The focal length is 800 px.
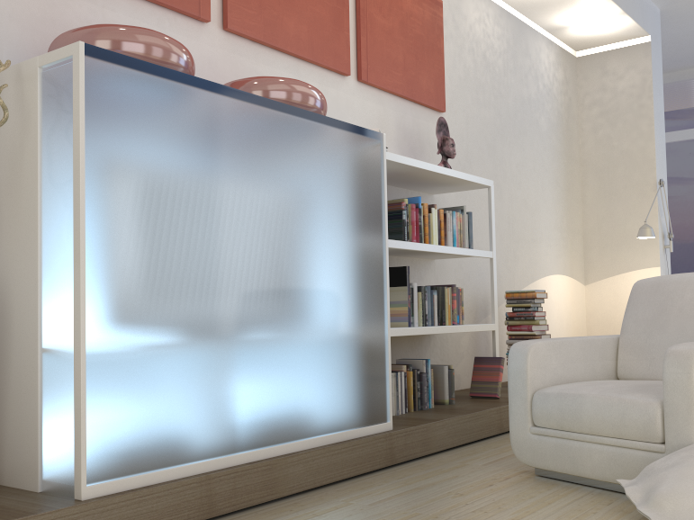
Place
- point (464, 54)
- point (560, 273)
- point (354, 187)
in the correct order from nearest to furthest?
point (354, 187) < point (464, 54) < point (560, 273)

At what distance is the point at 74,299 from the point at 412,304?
2.34 meters

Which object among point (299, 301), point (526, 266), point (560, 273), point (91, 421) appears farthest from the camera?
point (560, 273)

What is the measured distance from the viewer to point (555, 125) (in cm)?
730

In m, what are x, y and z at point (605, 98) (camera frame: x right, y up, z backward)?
(2.47, 1.54, -7.64)

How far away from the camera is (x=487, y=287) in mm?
6032

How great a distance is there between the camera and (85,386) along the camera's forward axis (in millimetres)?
2407

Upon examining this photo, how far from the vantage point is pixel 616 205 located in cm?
752

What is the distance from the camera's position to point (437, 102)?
5505 mm

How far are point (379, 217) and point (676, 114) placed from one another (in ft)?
40.7

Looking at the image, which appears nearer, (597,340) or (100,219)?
(100,219)

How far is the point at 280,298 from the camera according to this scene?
313cm

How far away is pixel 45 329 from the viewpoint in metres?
2.53

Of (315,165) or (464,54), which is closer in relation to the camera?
(315,165)

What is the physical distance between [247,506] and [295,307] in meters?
0.79

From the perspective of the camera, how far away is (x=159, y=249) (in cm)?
267

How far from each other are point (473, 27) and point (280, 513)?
437 centimetres

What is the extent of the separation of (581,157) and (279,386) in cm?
550

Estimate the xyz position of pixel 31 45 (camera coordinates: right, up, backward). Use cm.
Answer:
(-121, 82, -309)

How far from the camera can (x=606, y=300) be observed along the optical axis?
753cm

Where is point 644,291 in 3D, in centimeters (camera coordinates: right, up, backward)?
(138, -14, -370)

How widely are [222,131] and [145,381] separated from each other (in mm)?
952

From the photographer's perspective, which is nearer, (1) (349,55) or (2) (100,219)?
(2) (100,219)
